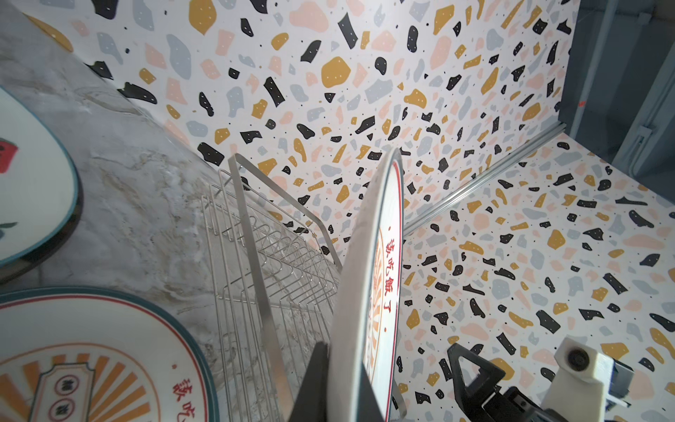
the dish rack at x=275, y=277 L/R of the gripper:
left
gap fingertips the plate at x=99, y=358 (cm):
19.2
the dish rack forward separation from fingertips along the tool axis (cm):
33.3
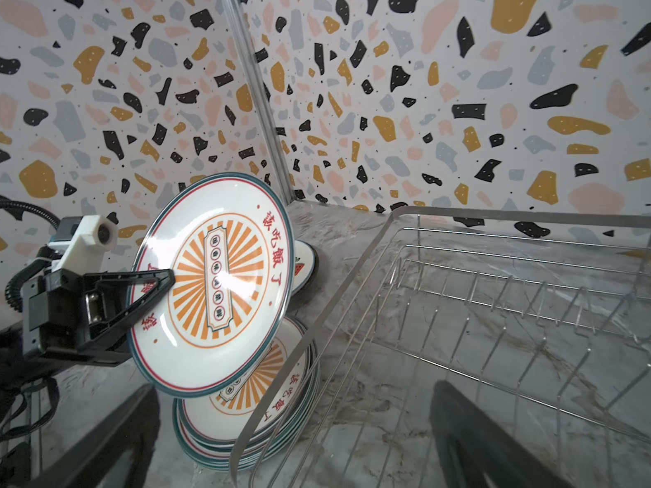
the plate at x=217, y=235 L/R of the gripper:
left
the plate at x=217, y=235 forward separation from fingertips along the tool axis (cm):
17.2
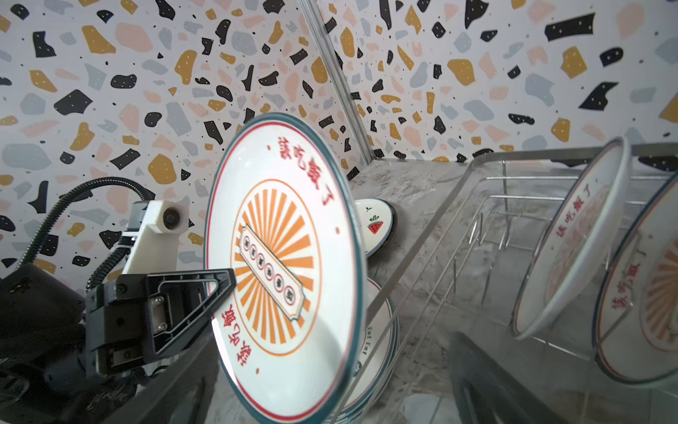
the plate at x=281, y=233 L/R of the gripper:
left
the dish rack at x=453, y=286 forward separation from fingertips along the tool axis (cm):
19.4
